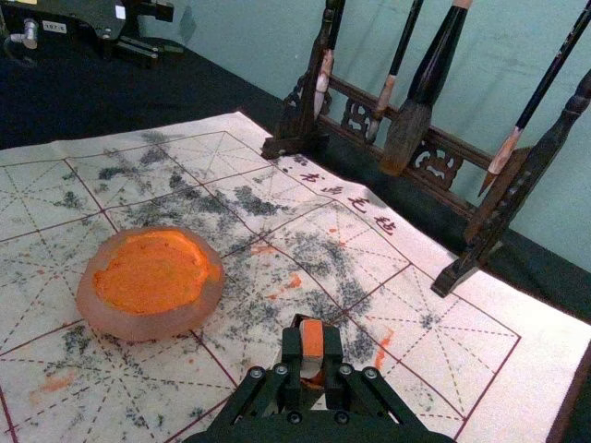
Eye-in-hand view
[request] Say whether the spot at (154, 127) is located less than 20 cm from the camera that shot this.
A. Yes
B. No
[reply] B
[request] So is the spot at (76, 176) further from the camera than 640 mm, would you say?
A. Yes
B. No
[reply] B
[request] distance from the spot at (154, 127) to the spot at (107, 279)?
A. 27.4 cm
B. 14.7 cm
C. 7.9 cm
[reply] A
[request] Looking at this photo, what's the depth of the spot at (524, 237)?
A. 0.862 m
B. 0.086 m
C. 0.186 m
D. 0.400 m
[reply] D
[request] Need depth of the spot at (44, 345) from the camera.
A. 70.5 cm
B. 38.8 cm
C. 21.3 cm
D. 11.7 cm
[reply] C
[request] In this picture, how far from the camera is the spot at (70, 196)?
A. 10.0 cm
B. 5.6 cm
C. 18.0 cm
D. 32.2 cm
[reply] D
